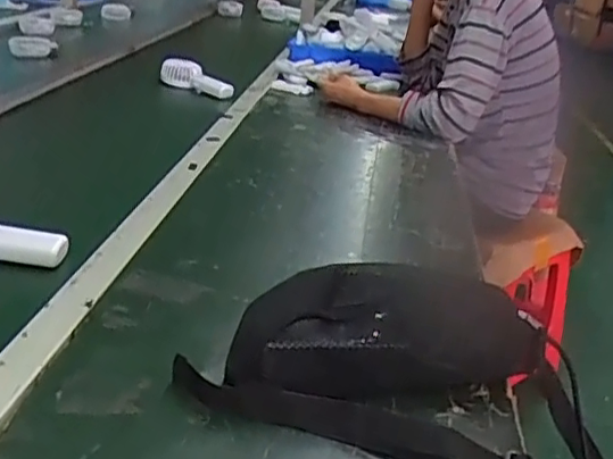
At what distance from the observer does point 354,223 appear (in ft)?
2.95

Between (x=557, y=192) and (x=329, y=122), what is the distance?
0.88 metres

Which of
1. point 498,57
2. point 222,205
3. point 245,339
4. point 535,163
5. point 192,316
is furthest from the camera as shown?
point 535,163

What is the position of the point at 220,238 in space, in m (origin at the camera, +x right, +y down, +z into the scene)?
(-0.101, 0.010, 0.816)

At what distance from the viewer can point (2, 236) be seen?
30.11 inches

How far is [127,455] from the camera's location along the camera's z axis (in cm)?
50.6

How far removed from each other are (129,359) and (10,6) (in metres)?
1.83

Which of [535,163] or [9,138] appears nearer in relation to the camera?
[535,163]

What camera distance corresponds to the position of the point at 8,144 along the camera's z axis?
5.883 ft

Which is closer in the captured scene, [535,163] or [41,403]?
[41,403]

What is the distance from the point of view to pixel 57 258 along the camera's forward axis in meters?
0.76

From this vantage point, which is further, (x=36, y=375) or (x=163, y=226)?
(x=163, y=226)

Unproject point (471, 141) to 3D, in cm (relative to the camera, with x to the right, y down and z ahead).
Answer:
(31.7, -17.0, 131.6)

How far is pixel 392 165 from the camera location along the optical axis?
1139mm

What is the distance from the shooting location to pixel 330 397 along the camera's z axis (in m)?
0.55

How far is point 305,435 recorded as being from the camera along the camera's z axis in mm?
542

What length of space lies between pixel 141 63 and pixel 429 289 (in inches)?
44.51

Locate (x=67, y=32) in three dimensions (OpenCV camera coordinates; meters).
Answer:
(-0.694, -0.575, 2.063)

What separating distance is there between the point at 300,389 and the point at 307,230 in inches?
13.42

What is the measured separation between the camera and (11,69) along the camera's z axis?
1663 millimetres

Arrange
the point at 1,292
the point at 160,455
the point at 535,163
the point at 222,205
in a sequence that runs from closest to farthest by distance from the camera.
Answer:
the point at 160,455
the point at 1,292
the point at 222,205
the point at 535,163

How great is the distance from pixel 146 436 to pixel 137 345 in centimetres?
11.6

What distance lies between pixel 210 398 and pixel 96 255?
282 millimetres
